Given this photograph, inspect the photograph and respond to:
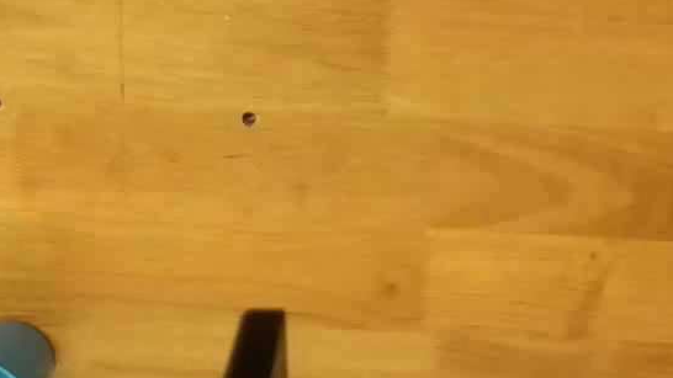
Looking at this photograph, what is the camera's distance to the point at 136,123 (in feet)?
1.94

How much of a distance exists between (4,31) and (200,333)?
0.762 ft

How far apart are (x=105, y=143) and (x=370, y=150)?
0.17m

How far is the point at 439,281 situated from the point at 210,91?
19.9 cm

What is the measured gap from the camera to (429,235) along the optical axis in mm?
609

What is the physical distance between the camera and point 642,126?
589mm

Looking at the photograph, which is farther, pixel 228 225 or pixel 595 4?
pixel 228 225

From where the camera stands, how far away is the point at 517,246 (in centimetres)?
61.1

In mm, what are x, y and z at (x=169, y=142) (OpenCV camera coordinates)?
(-108, -30, 594)

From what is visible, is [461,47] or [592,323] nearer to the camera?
[461,47]

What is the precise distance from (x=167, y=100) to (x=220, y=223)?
8.8cm

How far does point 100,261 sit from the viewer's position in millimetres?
615

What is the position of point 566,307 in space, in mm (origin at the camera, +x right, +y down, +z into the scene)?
(161, 83, 622)

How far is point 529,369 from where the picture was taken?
0.64m

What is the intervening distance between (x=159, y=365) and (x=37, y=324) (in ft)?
0.28

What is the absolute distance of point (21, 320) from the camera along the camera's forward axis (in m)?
0.62

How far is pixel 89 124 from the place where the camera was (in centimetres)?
59.1

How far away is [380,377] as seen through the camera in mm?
636

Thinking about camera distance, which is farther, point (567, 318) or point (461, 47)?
point (567, 318)

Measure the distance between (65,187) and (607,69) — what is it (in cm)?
36.0

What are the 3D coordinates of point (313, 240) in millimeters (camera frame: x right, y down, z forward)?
(-15, 35, 610)
